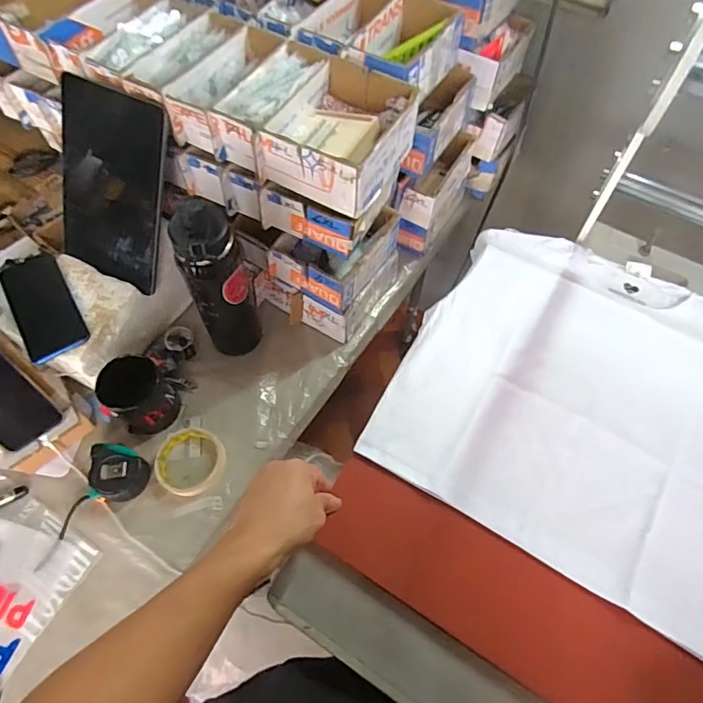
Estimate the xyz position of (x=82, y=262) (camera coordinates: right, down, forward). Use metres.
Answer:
(-0.400, -0.133, 0.742)

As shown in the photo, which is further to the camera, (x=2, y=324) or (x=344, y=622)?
(x=2, y=324)

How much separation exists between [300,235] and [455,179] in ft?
1.04

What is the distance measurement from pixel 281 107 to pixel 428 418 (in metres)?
0.41

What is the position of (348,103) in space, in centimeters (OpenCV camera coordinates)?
(-0.4, -33.1, 66.7)

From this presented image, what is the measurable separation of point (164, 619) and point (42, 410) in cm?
42.9

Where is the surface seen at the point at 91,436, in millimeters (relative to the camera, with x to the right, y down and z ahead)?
(-390, 127, 749)

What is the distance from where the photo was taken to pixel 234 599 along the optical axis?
410mm

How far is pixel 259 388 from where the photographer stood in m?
0.77

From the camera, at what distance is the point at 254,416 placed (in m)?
0.75

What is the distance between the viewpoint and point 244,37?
2.169 ft

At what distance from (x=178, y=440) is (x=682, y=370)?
2.258 feet

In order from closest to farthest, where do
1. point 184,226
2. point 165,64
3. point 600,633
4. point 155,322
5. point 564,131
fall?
point 600,633
point 184,226
point 165,64
point 155,322
point 564,131

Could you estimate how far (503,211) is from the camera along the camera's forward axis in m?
1.13

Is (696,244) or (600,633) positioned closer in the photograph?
(600,633)

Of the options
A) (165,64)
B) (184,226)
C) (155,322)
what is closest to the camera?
(184,226)

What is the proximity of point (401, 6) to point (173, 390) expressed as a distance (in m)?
0.65

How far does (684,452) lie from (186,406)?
2.171 ft

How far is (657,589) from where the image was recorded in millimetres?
504

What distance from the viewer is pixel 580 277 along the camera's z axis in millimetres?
719

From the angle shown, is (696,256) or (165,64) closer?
(165,64)

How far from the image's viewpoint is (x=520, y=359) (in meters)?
0.64

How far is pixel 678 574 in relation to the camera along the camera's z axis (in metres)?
0.51
